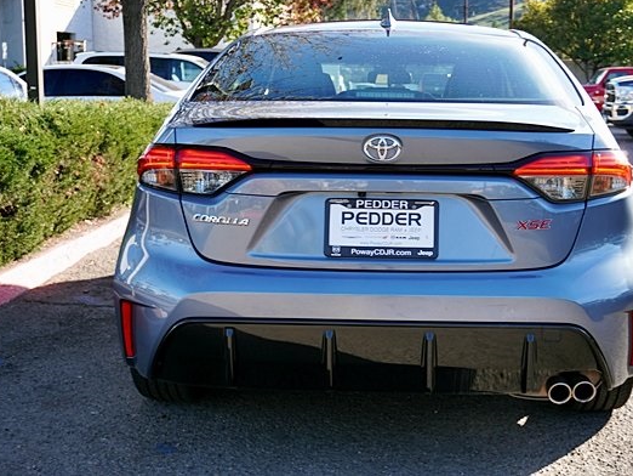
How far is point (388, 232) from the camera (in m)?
2.64
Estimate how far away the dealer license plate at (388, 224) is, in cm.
265.5
